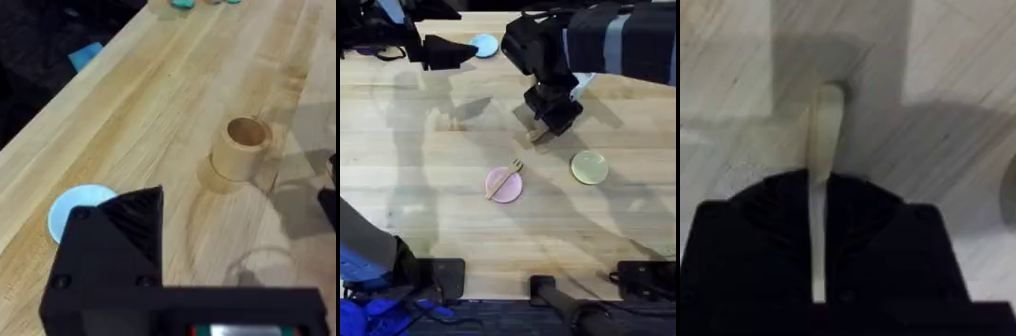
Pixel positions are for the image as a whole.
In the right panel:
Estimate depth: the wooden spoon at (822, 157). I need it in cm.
Depth: 18.8 cm.

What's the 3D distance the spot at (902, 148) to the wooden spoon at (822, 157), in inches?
I'd say 1.6 in.

